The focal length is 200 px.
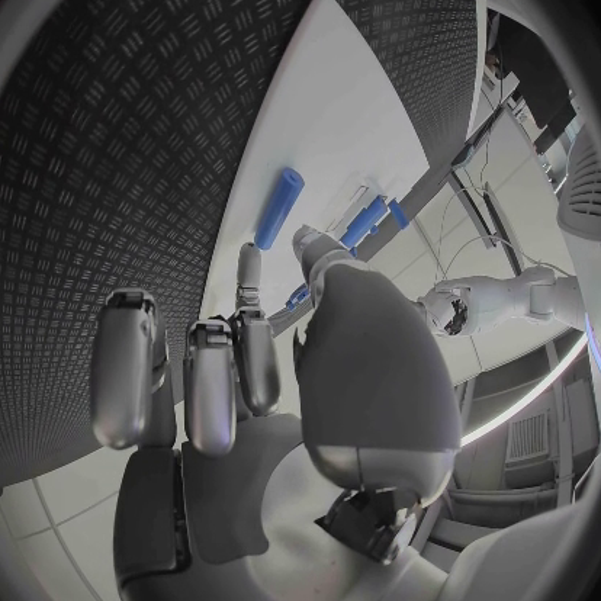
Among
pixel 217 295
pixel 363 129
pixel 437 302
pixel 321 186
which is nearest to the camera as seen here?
pixel 363 129

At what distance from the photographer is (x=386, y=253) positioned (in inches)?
63.82

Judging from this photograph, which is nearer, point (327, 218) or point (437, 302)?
point (327, 218)

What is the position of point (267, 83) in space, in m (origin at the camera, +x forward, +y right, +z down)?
(0.061, -0.012, -0.072)

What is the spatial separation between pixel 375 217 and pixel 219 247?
0.519 ft

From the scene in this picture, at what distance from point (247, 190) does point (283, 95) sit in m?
0.046

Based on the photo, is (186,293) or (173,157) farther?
(186,293)

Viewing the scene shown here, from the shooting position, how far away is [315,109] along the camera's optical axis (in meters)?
0.082

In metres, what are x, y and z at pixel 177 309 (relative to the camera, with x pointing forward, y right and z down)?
(0.150, -0.108, 0.007)

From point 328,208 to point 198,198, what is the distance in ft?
0.411

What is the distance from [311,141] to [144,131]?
0.085m

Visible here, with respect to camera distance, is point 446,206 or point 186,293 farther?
point 446,206

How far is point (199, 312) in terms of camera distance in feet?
0.601

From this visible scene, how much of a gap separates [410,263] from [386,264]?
8.35 inches

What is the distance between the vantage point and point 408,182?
0.280 meters

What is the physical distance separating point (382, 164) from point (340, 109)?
0.106 m

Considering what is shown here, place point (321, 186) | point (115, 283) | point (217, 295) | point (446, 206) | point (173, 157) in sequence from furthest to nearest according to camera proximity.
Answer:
point (446, 206), point (217, 295), point (321, 186), point (115, 283), point (173, 157)

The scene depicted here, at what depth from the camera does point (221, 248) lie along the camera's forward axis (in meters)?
0.123

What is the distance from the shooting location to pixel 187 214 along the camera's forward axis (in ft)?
0.288

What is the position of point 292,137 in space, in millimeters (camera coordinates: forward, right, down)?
(88, -3, -68)

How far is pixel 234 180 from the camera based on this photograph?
9.3 centimetres

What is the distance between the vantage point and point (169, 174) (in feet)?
0.210

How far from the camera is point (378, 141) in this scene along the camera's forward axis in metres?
0.135
